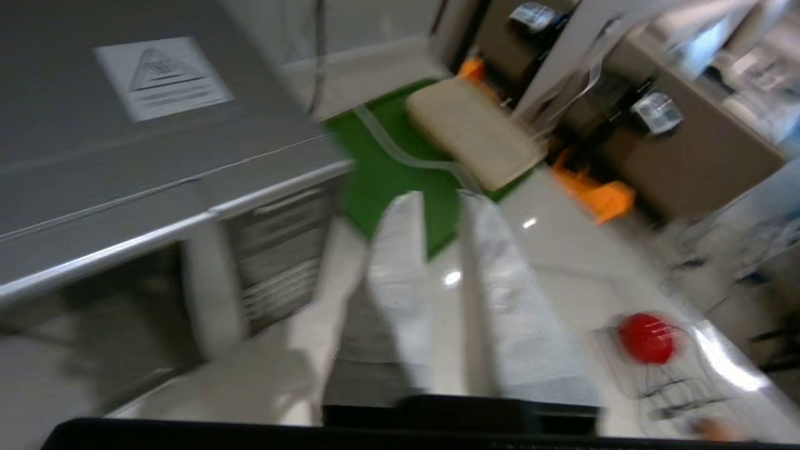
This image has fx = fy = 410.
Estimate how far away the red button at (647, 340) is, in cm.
61.5
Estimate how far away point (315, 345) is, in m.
0.507
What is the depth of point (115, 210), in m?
0.229
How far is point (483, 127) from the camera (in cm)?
81.0
